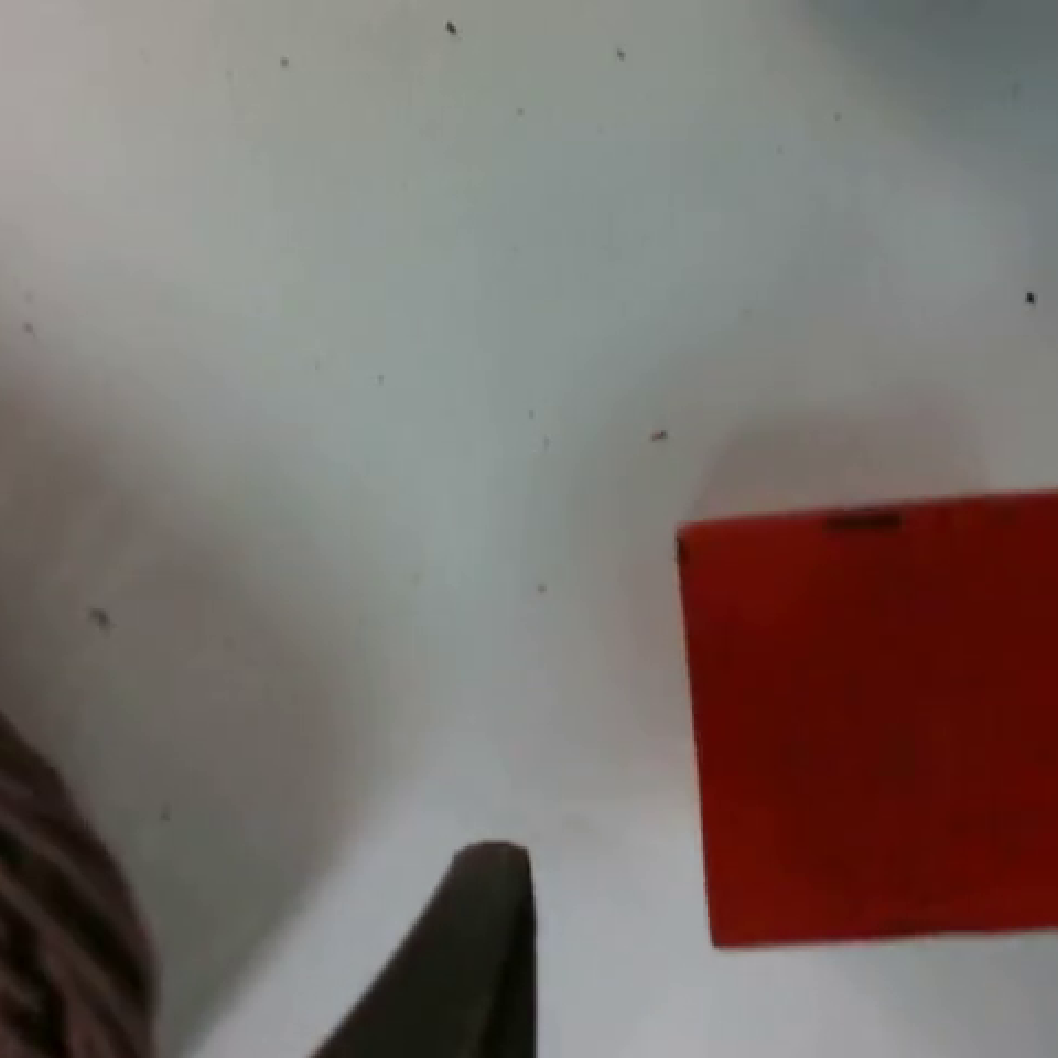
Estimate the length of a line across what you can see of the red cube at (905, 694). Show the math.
True span ≈ 5.1 cm
Endpoints: (889, 503), (927, 933)
Apparent span = sqrt((927 - 889)^2 + (933 - 503)^2) = 432 px
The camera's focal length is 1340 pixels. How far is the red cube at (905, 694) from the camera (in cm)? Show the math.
Distance = focal length * true span / apparent span = 1340 * 5.1 / 432 = 15.8 cm
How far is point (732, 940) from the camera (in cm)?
16.0
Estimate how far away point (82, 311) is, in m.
0.211
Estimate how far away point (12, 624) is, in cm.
21.3
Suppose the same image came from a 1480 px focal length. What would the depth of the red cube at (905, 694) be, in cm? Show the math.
Distance = focal length * true span / apparent span = 1480 * 5.1 / 432 = 17.5 cm
